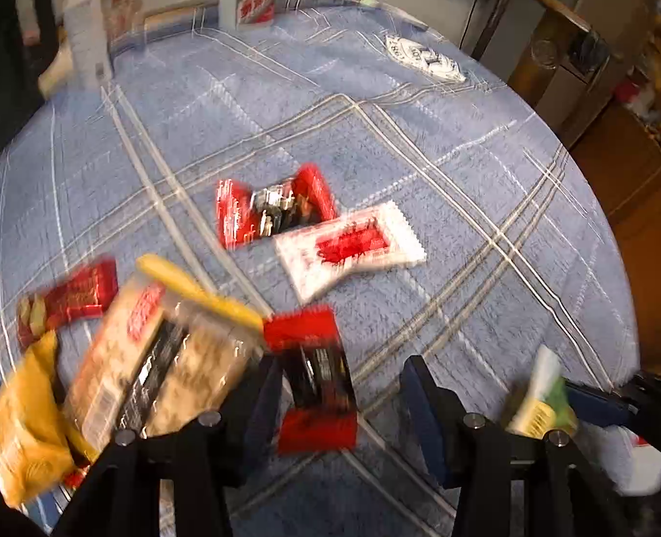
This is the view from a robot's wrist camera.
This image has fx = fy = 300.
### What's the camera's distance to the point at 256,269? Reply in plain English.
The depth of the point at 256,269 is 142 mm.

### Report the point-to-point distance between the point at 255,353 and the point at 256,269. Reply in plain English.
Going straight from the point at 255,353 to the point at 256,269 covers 47 mm.

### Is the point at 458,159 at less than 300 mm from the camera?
yes

